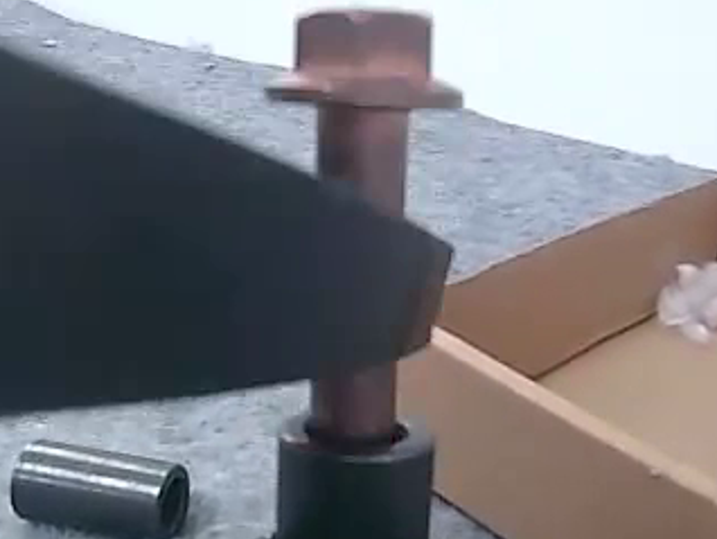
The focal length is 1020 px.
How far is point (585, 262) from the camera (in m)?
0.267
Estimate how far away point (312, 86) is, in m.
0.096
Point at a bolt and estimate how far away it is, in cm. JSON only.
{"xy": [361, 57], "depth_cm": 9.5}
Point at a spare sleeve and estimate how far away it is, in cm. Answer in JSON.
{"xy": [100, 490], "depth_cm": 20.6}
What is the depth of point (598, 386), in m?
0.267
